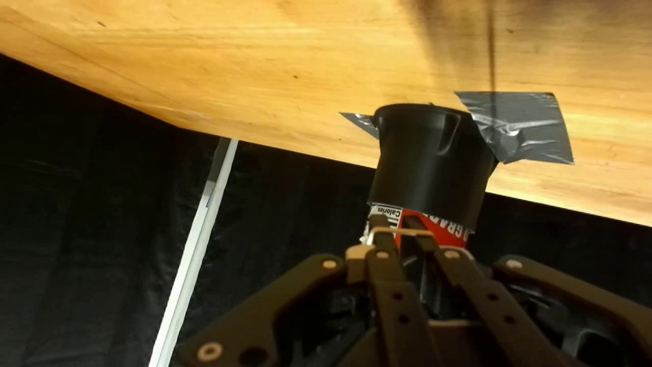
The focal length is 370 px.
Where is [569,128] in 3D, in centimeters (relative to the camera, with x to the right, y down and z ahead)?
(14.3, -3.3, 22.1)

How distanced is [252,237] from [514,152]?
2.573 ft

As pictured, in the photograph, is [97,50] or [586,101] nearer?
[586,101]

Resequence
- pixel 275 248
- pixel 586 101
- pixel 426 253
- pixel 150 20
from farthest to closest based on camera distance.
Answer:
pixel 275 248 > pixel 150 20 > pixel 586 101 > pixel 426 253

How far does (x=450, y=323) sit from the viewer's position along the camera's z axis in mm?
96

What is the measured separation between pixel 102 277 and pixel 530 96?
91.9cm

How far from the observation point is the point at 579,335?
0.101 meters

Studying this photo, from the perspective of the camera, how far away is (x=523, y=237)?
0.686 metres

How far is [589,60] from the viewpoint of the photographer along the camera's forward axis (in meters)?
0.151

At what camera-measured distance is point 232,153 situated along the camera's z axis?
1025 mm

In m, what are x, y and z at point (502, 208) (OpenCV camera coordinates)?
(0.330, 0.044, 0.711)

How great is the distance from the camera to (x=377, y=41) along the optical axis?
0.183 metres

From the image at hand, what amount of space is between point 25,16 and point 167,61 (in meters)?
0.115

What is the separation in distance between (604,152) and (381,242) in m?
0.196

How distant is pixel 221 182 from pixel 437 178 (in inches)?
33.83

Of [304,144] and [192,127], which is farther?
[192,127]

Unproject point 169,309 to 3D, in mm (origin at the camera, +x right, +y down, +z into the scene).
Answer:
(-425, 333, 999)

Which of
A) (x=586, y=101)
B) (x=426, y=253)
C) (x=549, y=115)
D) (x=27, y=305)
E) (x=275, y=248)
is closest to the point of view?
(x=426, y=253)

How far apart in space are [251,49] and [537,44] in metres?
0.162

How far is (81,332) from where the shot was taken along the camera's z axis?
816 mm

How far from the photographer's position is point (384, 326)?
0.085 metres

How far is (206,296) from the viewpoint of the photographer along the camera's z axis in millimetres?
998

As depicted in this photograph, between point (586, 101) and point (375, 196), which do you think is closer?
point (586, 101)
